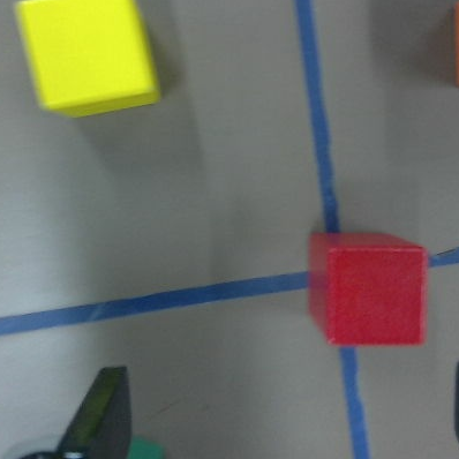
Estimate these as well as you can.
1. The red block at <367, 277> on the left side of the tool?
no
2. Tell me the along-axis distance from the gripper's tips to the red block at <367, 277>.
128mm
